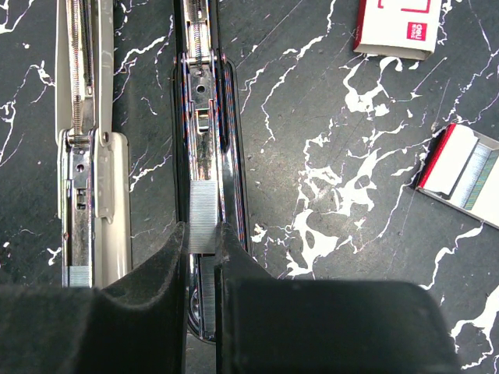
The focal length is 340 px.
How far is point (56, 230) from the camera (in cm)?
19.8
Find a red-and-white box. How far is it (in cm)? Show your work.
Pixel: (398, 22)
Edges: (358, 21), (436, 30)
Apparent size = √((436 − 358)² + (30 − 21)²) = 79 px
Real size ≈ 4.0 cm
Distance = focal length × real size ÷ apparent size = 340 × 4.0 ÷ 79 = 17.2 cm
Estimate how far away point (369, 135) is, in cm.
18.7
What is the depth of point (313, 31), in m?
0.19
